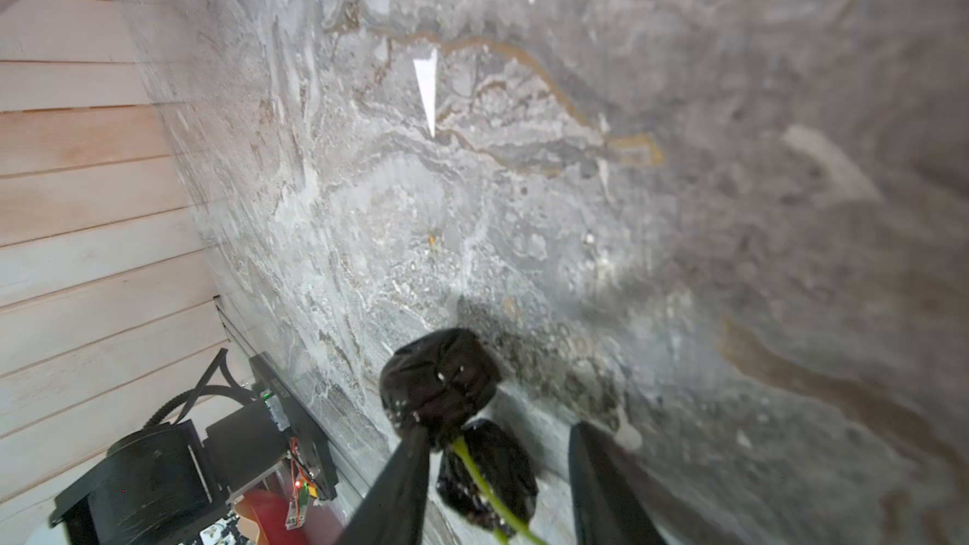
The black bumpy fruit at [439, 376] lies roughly 2.2 centimeters from the fingertips.
